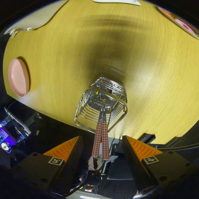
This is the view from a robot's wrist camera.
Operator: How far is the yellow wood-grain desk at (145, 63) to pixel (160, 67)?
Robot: 3.7 cm
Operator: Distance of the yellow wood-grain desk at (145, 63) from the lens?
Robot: 16.8 cm
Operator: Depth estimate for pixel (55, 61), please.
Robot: 22.7 cm
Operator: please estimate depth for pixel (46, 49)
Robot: 21.0 cm
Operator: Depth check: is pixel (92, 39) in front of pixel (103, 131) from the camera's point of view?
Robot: No
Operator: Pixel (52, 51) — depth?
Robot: 21.1 cm
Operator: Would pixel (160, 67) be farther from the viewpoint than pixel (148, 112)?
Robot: No
